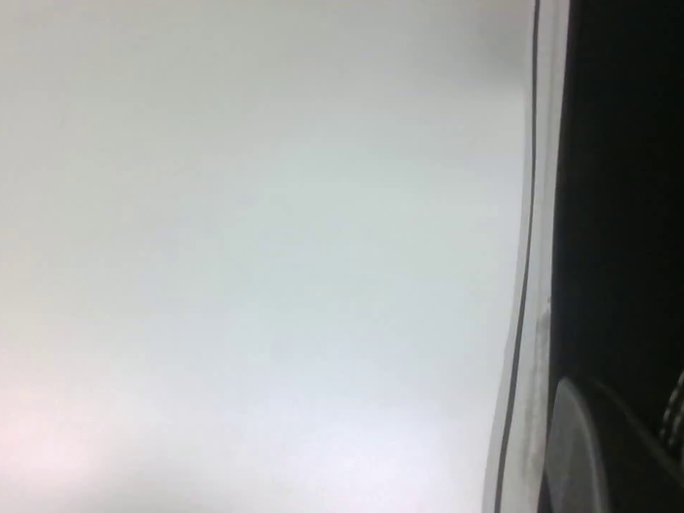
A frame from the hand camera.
farther of the spot at pixel (216, 40) and the spot at pixel (298, 454):
spot at pixel (298, 454)
distance between the spot at pixel (273, 282) and the spot at pixel (52, 328) (cm):
9
Euclidean the spot at pixel (216, 40)–the spot at pixel (3, 369) (cm):
16
distance camera to the spot at pixel (52, 328) (cm):
27
distance from the spot at pixel (203, 24) to the spot at pixel (298, 454) (cm):
19
measured depth of the spot at pixel (203, 24) (cm):
26
camera depth of the spot at pixel (273, 282) (cm):
28
